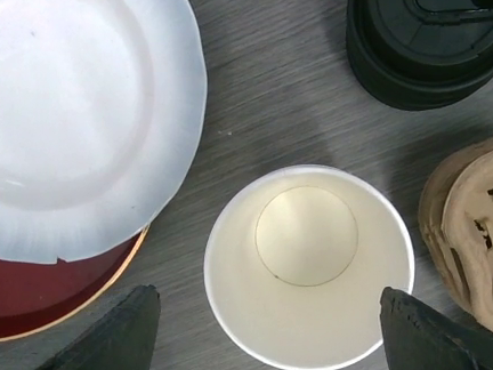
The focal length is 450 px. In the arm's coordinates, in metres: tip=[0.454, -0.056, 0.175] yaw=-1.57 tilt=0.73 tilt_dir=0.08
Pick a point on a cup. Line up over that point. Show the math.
Cup: pixel (306, 247)
Going straight down, the gripper lands at: (284, 236)
Gap right in the picture ≈ 0.014 m
Gap up in the picture ≈ -0.006 m
Picture right, in the arm's axes = (cos(yaw), sin(yaw)) = (cos(-1.57), sin(-1.57)) = (0.001, -1.000)
Picture up, in the arm's axes = (-sin(yaw), cos(yaw)) = (1.000, 0.001)
Move = gap right × picture right + gap up × picture up = 0.014 × (0.001, -1.000) + (-0.006) × (1.000, 0.001) = (-0.006, -0.014) m
Target = tip + move = (0.454, -0.056) + (-0.006, -0.014) = (0.448, -0.070) m
Length of the move = √((-0.006)² + (-0.014)²) = 0.015 m
Lined up before the move (within 0.02 m)? 0.015 < 0.02, so yes
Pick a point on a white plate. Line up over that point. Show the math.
White plate: pixel (61, 71)
Going straight down, the gripper lands at: (284, 236)
Gap right in the picture ≈ -0.140 m
Gap up in the picture ≈ 0.103 m
Picture right, in the arm's axes = (cos(yaw), sin(yaw)) = (cos(-1.57), sin(-1.57)) = (0.001, -1.000)
Picture up, in the arm's axes = (-sin(yaw), cos(yaw)) = (1.000, 0.001)
Move = gap right × picture right + gap up × picture up = -0.140 × (0.001, -1.000) + 0.103 × (1.000, 0.001) = (0.103, 0.140) m
Target = tip + move = (0.454, -0.056) + (0.103, 0.140) = (0.557, 0.084) m
Length of the move = √(0.103² + 0.140²) = 0.174 m
Lined up before the move (within 0.02 m)? 0.174 ≥ 0.02, so no
